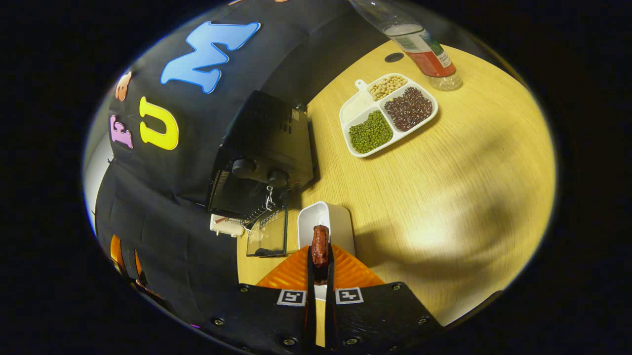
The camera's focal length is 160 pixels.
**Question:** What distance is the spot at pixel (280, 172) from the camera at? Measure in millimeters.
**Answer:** 261 mm

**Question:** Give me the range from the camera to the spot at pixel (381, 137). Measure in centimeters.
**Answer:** 18.8 cm

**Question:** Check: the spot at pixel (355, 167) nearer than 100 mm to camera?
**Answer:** no

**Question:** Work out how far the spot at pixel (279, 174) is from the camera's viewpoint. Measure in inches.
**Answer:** 10.2 in

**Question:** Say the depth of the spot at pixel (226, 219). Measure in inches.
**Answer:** 23.6 in

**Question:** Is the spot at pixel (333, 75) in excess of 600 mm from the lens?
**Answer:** no

